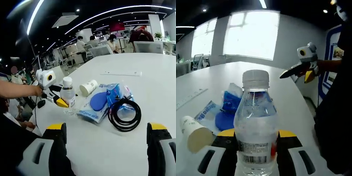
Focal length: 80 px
The blue pouch at pixel (x=98, y=101) sits thirty-five centimetres from the camera.
The distance from the camera to the spot at pixel (x=157, y=66) comes out to thirty-nine centimetres.
Given the ruler at pixel (x=123, y=73) and the bottle at pixel (x=68, y=96), the farther one from the lens is the ruler.
The distance between the lens and the paper cup at pixel (x=89, y=88) is forty-one centimetres.
From the viewpoint of this photo, the spot at pixel (x=91, y=30) is four hundred sixty-eight centimetres away.
The z-distance from the camera to the spot at pixel (x=161, y=38) is one hundred forty-six centimetres.
The distance from the camera to the spot at pixel (x=69, y=102) is twenty-eight centimetres.
